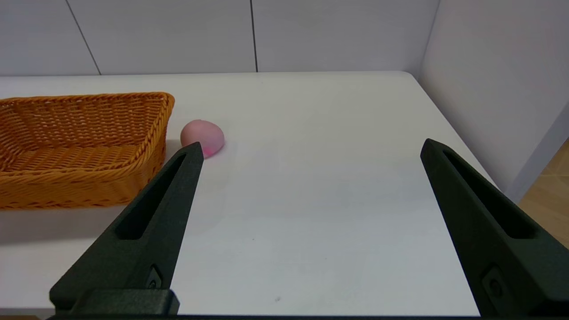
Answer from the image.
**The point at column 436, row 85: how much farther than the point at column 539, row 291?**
By about 54.0cm.

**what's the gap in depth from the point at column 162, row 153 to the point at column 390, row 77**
Estimated 23.5cm.

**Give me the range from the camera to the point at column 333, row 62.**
The point at column 333, row 62 sits about 66.6cm away.

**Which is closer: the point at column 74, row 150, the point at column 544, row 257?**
The point at column 544, row 257 is closest.

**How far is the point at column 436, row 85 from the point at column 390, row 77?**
The distance is about 9.7cm.

